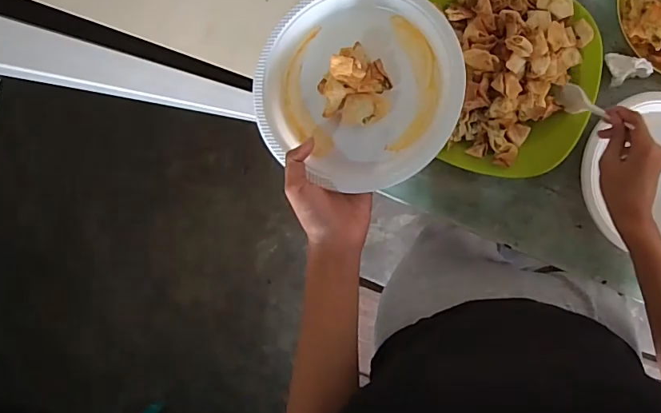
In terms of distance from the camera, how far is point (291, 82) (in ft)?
1.630

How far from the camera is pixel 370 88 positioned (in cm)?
45.5

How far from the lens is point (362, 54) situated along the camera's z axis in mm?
451

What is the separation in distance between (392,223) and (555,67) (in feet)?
2.911

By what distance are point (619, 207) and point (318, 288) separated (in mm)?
297

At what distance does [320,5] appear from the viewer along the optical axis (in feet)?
1.517

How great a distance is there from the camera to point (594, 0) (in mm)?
526

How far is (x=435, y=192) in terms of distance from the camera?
0.604 m

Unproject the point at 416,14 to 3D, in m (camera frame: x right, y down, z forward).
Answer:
(0.076, -0.185, 0.446)

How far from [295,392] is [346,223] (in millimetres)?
168

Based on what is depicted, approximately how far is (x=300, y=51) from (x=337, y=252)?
0.204 meters

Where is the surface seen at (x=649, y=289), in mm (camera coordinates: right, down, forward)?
(287, 81, 377)

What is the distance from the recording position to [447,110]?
0.444 metres

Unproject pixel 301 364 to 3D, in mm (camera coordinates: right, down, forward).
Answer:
(-33, 146, 446)

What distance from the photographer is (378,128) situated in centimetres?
47.1

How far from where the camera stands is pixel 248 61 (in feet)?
1.650

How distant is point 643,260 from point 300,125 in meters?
0.359
